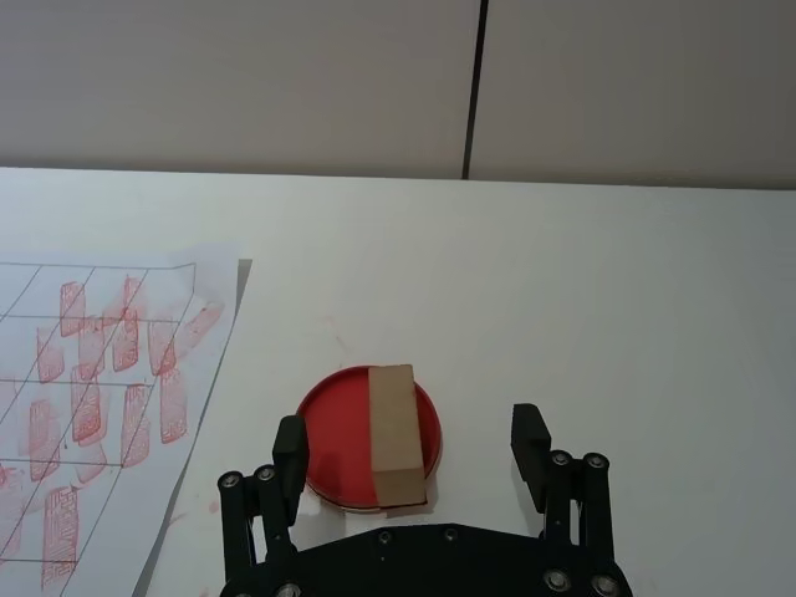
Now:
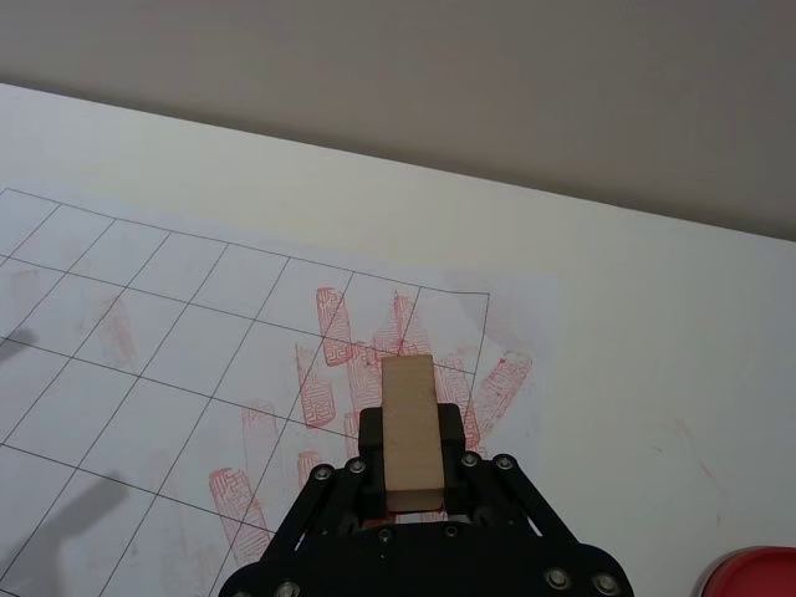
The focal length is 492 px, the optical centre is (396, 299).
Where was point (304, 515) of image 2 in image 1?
on the gripper
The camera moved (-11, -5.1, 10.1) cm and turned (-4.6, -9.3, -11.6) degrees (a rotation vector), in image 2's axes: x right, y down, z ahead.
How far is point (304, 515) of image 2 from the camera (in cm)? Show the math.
Match in image 1: it moves with the camera, so can't triangulate
Depth ≈ 13.3 cm
